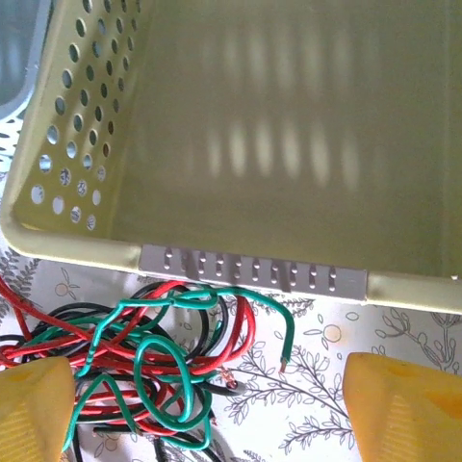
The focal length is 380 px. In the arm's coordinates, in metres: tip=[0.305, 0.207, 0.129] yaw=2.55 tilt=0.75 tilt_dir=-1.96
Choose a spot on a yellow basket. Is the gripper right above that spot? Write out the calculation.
Yellow basket: at (278, 144)
Where the gripper would land: (247, 356)
Offset right in the image: about 0.026 m
Offset up in the image: about 0.120 m
Image right, in the arm's axes = (cos(yaw), sin(yaw)) = (cos(2.55), sin(2.55)) = (-0.830, 0.558)
Image up, in the arm's axes = (-sin(yaw), cos(yaw)) = (-0.558, -0.830)
Move = offset right * image right + offset up * image up = 0.026 * (-0.830, 0.558) + 0.120 * (-0.558, -0.830) = (-0.089, -0.085) m
Target = tip + move = (0.305, 0.207) + (-0.089, -0.085) = (0.216, 0.122) m
Distance to move = sqrt((-0.089)^2 + (-0.085)^2) = 0.123 m
Lined up (within 0.02 m)? 0.123 >= 0.02, so no
